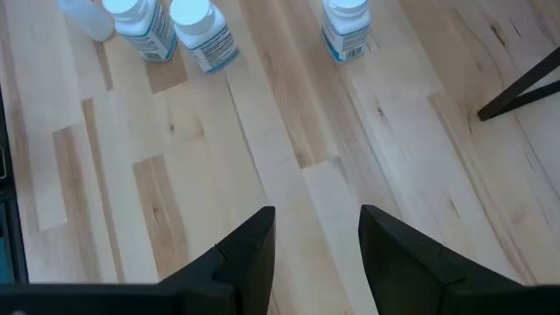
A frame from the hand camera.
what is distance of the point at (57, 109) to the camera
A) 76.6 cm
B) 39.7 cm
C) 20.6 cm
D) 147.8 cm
B) 39.7 cm

